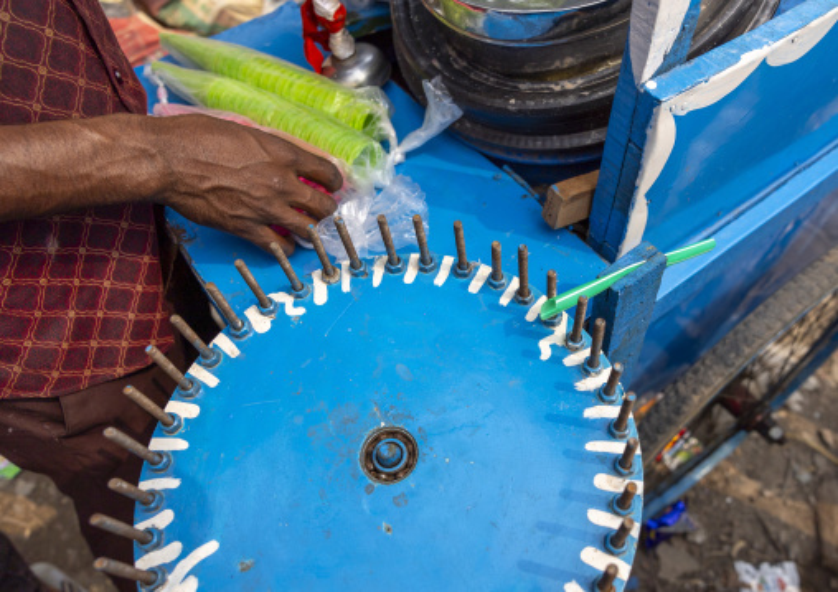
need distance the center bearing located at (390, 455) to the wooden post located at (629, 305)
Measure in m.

about 0.269 meters

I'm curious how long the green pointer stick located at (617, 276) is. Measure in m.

about 0.168 meters

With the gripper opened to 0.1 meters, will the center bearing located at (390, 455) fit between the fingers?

yes

